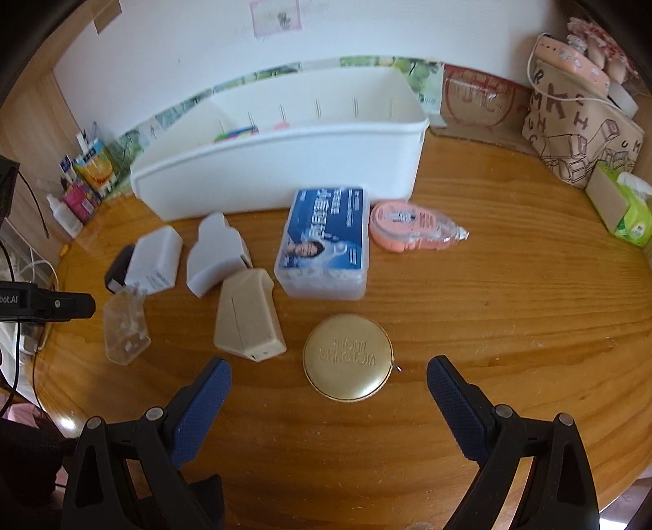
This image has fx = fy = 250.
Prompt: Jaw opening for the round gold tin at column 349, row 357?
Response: Best guess: 5.3 centimetres.

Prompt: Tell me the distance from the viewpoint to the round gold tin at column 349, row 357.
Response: 14.0 centimetres or so.

